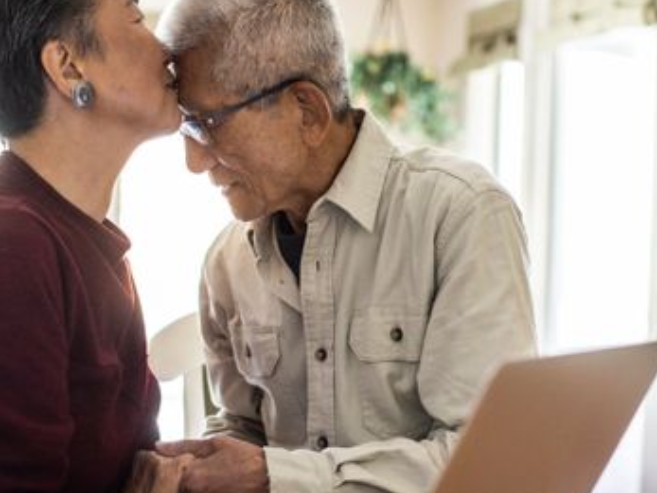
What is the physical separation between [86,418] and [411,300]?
1.68 feet

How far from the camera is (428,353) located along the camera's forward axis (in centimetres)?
155

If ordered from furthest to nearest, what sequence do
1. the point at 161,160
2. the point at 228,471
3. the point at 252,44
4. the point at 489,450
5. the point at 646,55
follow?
the point at 161,160, the point at 646,55, the point at 252,44, the point at 228,471, the point at 489,450

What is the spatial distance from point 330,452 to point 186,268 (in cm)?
454

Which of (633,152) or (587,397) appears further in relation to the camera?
(633,152)

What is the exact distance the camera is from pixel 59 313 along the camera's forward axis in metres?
1.19

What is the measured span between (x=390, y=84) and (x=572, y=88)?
0.81 meters

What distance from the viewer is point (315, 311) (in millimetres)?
1658

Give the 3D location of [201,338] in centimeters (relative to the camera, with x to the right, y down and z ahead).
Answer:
(-21, 15, 193)

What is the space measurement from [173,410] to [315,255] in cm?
409

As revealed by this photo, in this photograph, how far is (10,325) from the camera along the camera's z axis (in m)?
1.12

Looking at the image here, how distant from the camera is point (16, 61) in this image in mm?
1353

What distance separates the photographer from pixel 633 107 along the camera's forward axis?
471 cm

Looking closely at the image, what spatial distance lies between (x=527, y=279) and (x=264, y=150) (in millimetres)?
409

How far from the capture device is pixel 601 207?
494 cm

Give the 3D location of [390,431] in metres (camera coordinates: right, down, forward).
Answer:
(0.09, 0.26, 1.63)

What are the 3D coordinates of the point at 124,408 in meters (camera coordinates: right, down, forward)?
(-0.24, 0.19, 1.36)

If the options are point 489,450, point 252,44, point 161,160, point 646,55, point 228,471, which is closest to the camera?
point 489,450

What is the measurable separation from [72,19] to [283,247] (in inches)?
20.2

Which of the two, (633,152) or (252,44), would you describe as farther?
(633,152)

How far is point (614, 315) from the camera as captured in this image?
15.9 feet

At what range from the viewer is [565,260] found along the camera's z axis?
17.2 ft

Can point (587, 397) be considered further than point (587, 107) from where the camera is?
No
